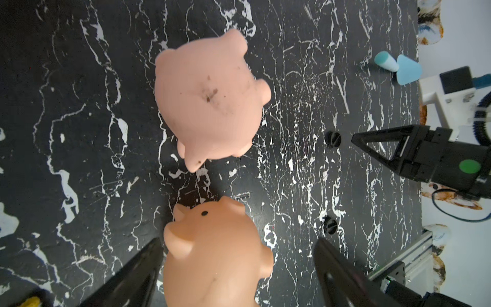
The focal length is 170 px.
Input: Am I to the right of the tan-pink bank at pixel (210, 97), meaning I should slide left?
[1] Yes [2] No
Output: [1]
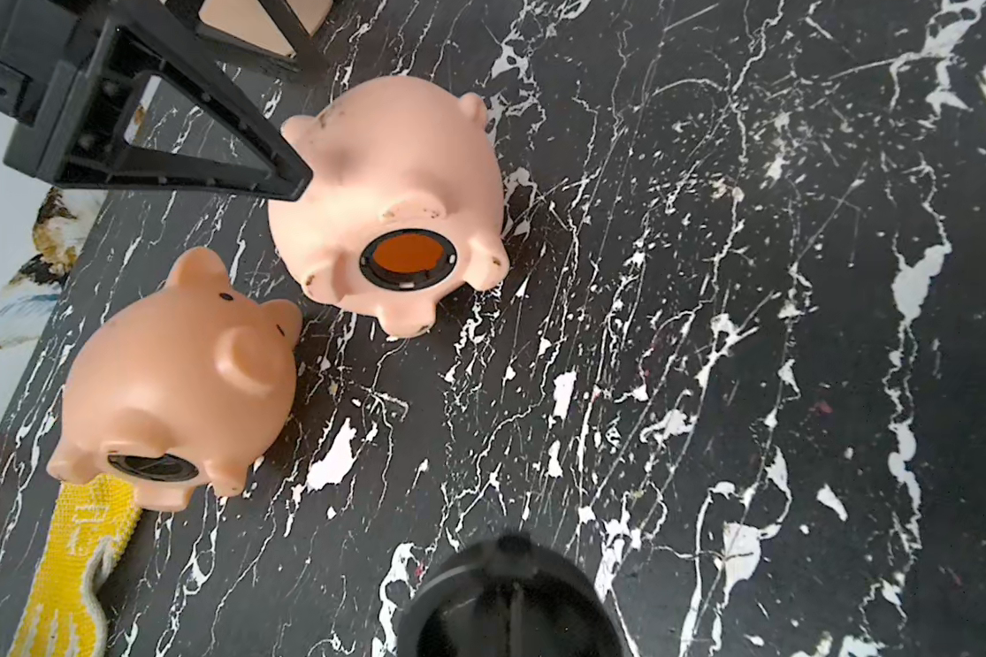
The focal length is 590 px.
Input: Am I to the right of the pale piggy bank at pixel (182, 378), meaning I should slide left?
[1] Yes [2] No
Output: [1]
